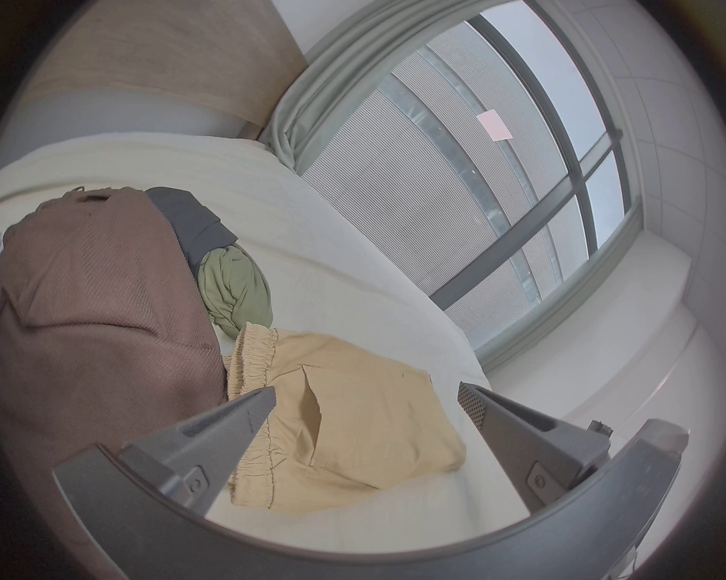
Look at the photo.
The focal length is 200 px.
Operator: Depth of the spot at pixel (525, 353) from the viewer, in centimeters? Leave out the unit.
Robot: 154.7
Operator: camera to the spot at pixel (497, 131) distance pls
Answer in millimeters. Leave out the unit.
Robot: 862
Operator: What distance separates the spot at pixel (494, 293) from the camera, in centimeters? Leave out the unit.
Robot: 138.7
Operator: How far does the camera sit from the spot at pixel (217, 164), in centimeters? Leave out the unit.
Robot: 37.8
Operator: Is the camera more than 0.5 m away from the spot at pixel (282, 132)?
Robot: yes
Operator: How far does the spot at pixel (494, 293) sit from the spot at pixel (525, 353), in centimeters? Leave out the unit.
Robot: 83.7
